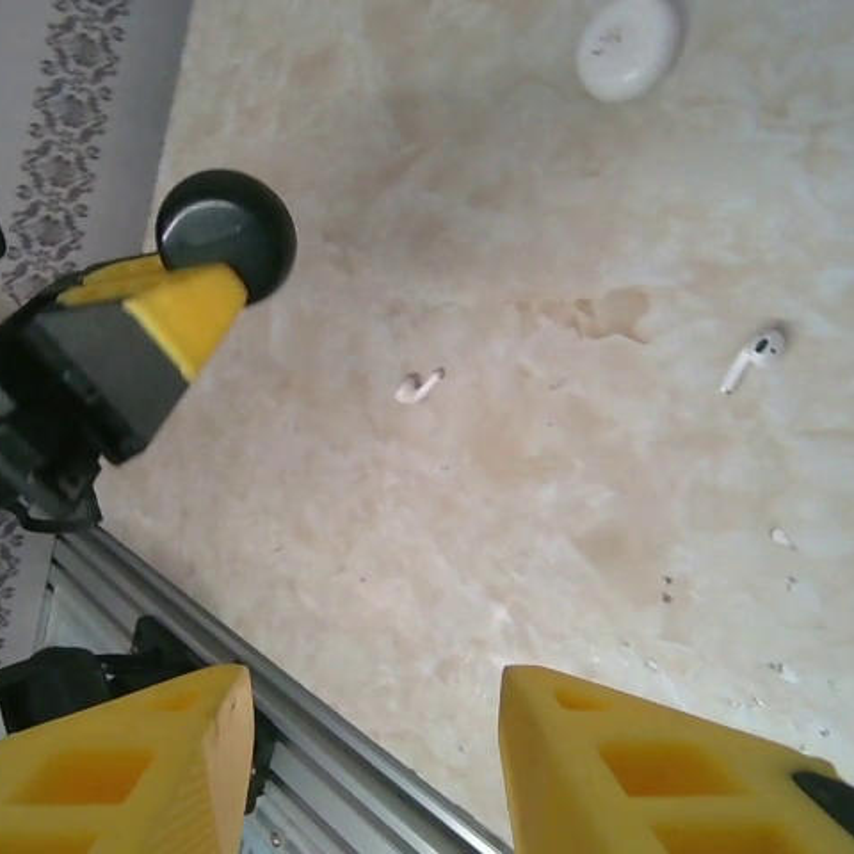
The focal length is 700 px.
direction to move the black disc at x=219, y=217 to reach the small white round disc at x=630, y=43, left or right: right
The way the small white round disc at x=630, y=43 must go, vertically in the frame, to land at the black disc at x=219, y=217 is down.
